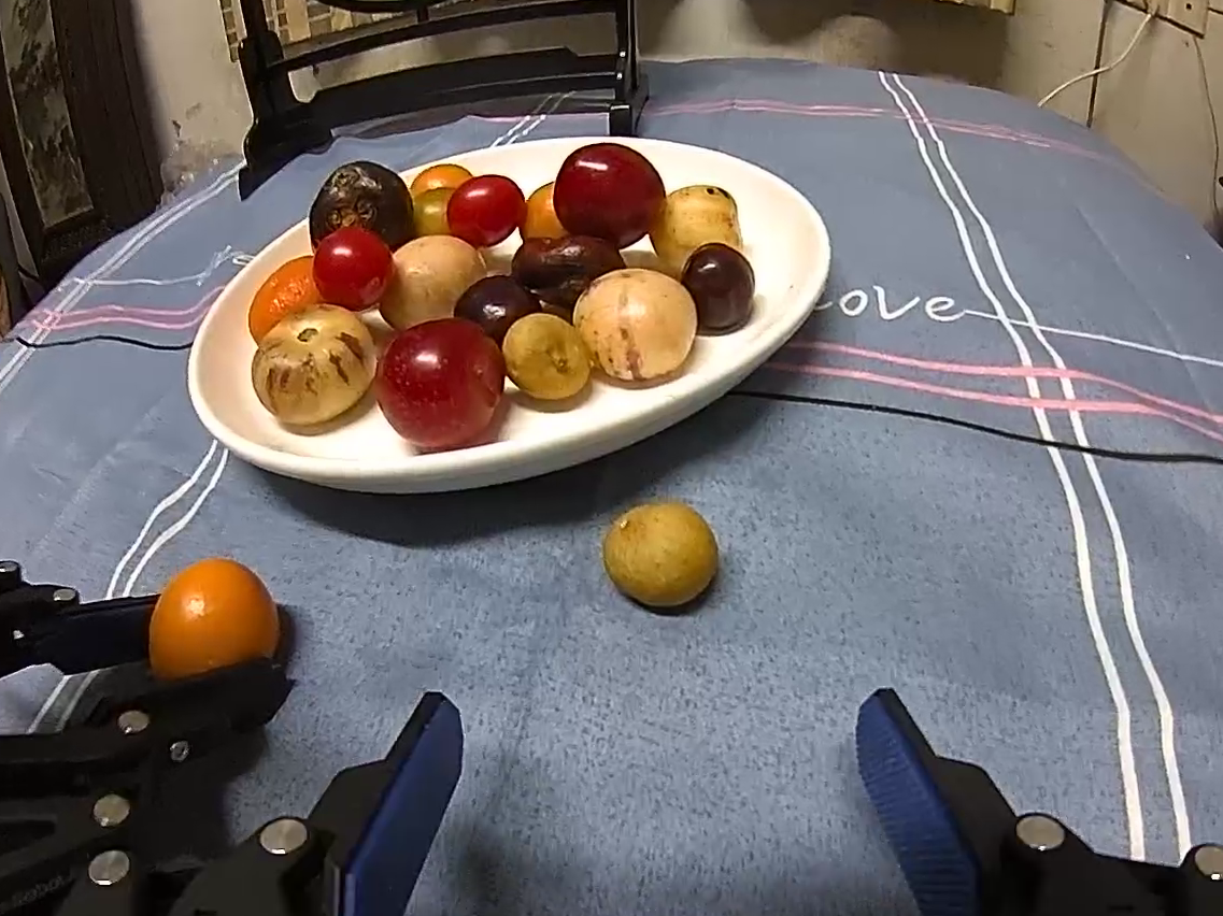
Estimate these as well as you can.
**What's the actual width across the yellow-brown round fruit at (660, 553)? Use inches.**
Around 1.1 in

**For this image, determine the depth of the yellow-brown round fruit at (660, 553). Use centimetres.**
Around 15.2 cm

